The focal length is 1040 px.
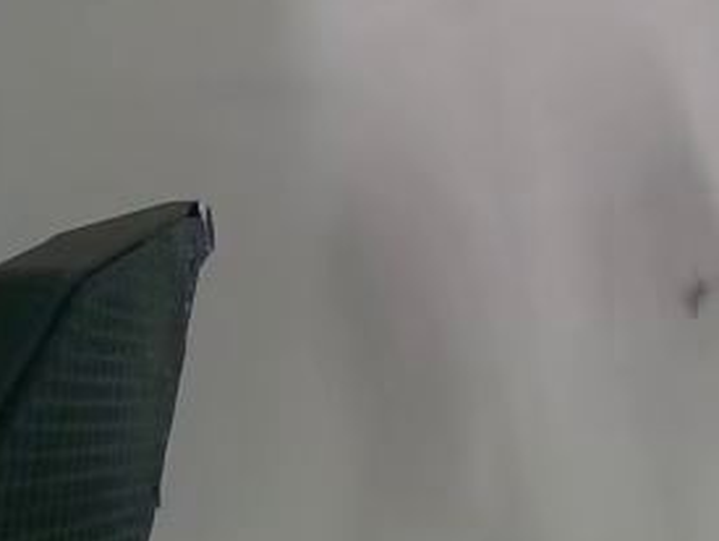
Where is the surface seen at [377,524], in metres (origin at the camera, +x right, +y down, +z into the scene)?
(0.003, 0.035, 0.151)

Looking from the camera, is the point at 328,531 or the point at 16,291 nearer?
the point at 16,291

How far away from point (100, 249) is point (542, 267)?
94 mm

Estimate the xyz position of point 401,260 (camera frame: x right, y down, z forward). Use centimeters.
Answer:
(0.7, -0.2, 16.8)

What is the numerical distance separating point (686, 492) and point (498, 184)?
5.7cm

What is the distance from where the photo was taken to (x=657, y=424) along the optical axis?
0.154 meters

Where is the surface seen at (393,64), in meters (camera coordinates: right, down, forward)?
(0.006, -0.036, 0.180)

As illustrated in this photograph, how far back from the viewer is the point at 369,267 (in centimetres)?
16.7

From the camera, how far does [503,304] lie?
0.164 meters

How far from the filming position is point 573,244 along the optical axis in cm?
16.7

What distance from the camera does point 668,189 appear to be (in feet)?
0.556

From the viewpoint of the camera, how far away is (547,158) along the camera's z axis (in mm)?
174

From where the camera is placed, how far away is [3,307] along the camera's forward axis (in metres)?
0.076

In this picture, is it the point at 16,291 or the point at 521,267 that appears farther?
the point at 521,267

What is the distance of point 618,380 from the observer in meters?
0.158

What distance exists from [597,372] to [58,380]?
102 millimetres

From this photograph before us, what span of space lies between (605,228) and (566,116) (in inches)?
0.86

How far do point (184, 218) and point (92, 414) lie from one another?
0.029 metres

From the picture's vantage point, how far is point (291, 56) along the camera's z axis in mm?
181

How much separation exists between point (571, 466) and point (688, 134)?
0.202 feet
